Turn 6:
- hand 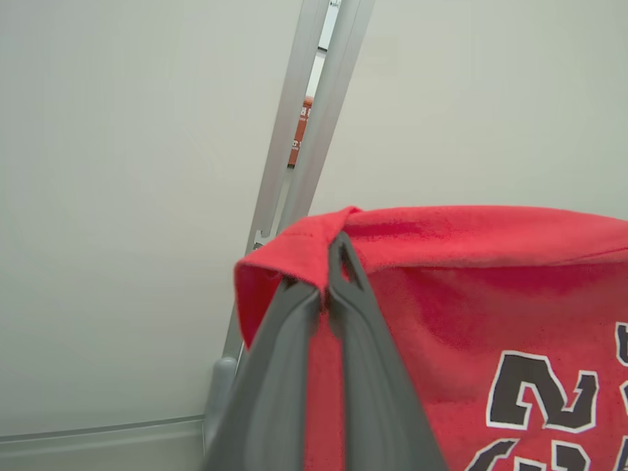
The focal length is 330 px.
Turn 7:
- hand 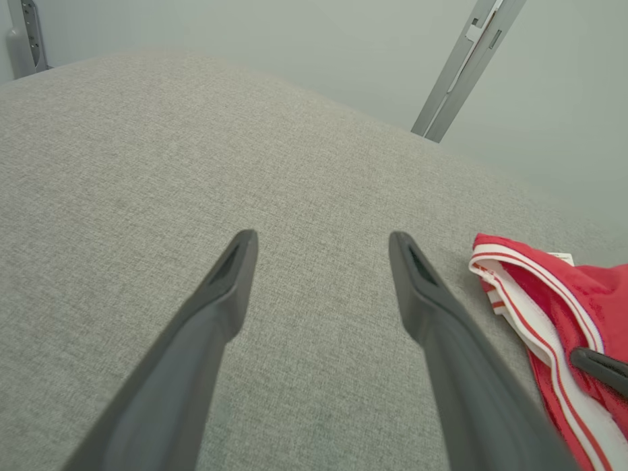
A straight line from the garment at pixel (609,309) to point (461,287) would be 0.10m long.
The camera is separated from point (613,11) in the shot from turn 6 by 0.44m.
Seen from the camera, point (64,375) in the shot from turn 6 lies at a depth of 0.52m.
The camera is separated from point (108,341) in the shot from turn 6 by 0.51m.
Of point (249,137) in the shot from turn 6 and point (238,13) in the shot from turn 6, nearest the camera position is point (238,13) in the shot from turn 6.
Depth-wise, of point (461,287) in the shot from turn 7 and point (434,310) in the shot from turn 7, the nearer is point (434,310) in the shot from turn 7.
